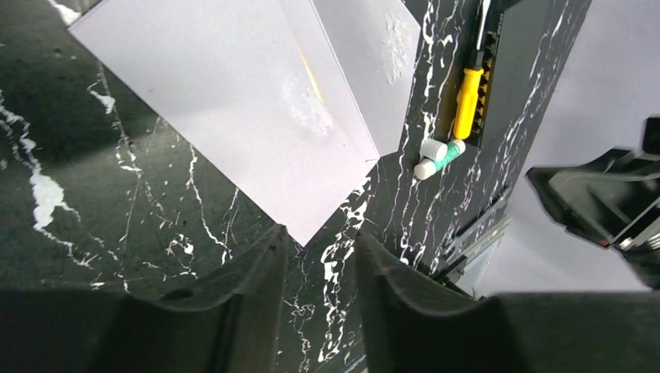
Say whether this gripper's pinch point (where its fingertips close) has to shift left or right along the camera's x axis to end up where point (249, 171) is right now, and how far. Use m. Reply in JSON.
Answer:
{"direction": "left", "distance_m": 0.047}

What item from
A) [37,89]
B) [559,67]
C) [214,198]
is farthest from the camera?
[559,67]

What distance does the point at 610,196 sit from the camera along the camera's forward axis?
0.305 metres

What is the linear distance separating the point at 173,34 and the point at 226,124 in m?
0.055

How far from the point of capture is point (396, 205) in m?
0.387

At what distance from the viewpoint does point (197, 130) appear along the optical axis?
0.612 ft

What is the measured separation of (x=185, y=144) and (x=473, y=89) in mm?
299

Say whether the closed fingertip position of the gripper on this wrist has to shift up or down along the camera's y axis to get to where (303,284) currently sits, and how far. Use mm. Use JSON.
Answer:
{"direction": "down", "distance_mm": 76}

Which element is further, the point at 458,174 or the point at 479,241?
the point at 479,241

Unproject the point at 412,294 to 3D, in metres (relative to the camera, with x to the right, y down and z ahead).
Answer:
(0.019, 0.023, 0.073)

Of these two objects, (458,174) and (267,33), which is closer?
(267,33)

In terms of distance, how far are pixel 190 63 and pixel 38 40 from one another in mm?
59

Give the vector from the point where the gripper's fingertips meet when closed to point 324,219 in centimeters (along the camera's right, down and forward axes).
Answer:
(0.3, 0.9, 15.3)

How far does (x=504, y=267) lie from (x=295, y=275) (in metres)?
0.712

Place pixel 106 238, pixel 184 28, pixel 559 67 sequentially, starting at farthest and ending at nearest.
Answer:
pixel 559 67, pixel 106 238, pixel 184 28

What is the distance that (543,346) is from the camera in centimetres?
3.0

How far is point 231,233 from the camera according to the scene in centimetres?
23.8

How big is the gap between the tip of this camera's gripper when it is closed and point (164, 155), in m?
0.097

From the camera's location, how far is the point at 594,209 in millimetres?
309

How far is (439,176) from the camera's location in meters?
0.429

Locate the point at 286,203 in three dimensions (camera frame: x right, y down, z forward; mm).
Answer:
(-29, 11, 259)

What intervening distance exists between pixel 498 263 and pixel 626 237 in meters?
0.572

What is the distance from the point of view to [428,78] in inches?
12.46

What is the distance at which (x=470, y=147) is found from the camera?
456 mm

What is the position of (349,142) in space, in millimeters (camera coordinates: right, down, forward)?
(21, -39, 277)

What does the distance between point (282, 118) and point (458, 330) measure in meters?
0.196

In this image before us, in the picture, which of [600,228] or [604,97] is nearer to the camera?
[600,228]
